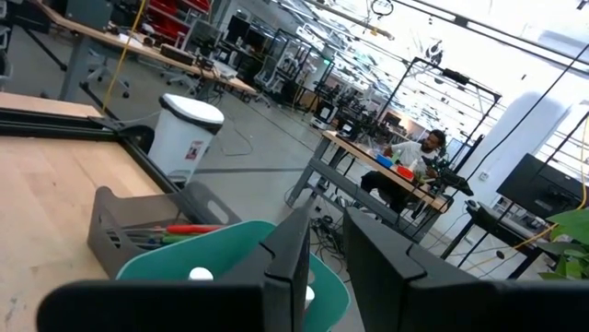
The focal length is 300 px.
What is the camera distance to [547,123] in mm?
3638

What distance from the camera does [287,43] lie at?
527.4cm

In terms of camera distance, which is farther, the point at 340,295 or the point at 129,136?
the point at 129,136

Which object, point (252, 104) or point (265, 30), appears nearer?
point (265, 30)

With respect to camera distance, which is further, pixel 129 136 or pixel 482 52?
pixel 482 52

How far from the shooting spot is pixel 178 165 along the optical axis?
215.6 cm

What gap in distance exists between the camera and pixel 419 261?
0.212 ft

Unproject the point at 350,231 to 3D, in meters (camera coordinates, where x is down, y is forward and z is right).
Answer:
(0.020, 0.093, 0.017)

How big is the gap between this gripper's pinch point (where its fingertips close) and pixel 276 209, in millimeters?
2679

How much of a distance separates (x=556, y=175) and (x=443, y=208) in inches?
31.66

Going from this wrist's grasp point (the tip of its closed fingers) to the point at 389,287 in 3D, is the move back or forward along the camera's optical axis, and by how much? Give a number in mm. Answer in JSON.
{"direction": "back", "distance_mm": 44}

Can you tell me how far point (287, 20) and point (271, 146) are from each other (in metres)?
2.459

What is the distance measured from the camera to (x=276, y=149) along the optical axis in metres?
4.407

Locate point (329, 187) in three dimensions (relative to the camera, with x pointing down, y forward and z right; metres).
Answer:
(0.210, 3.207, 0.366)

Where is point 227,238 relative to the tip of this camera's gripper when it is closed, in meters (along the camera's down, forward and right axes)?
(0.079, 0.305, -0.106)

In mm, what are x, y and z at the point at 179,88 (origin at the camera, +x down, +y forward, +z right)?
(-1219, 4505, -1770)

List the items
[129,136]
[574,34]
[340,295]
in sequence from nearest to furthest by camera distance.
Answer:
[340,295], [129,136], [574,34]

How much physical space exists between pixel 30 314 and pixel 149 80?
454.9 centimetres

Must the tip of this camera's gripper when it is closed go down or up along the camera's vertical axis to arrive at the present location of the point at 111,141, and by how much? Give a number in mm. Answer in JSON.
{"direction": "up", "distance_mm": 80}

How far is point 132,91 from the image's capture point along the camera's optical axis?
3.477m

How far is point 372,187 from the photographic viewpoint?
9.045 ft

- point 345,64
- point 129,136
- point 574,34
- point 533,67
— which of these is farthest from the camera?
point 345,64

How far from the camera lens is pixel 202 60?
9.090ft

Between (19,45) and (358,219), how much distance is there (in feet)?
13.692

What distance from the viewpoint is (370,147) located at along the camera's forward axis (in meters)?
2.929

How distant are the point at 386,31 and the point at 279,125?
2.294 metres

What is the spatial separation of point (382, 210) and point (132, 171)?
221.9cm
